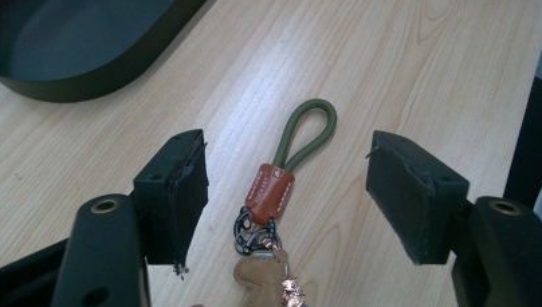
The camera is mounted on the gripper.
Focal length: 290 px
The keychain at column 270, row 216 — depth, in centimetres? Approximately 19.2 cm
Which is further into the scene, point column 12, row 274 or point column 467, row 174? Point column 467, row 174
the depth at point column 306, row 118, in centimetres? Approximately 22.7 cm
